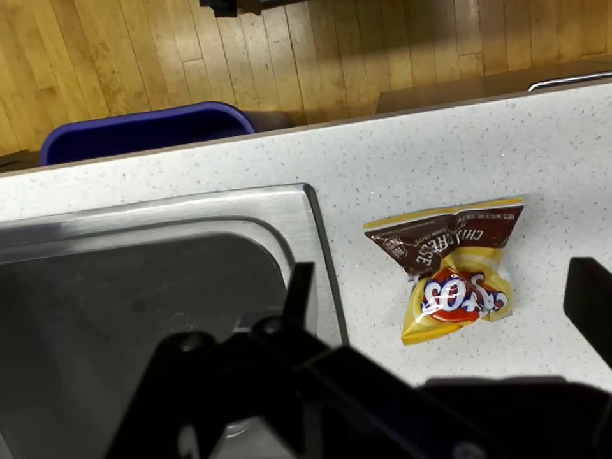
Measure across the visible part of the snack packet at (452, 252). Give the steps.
Real size ~ 9.6 cm
Opposite edges: (441, 208), (470, 322)
Size in pixels = sqrt((470 - 441)**2 + (322 - 208)**2) = 118 px
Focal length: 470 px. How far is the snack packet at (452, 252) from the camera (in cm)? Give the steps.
Distance from the camera = focal length * real size / size in pixels = 470 * 9.6 / 118 = 38.2 cm
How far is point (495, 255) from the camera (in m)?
0.372
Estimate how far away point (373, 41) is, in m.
1.166
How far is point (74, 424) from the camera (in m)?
0.657
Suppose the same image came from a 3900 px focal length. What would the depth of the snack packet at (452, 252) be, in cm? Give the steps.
Distance from the camera = focal length * real size / size in pixels = 3900 * 9.6 / 118 = 317.3 cm
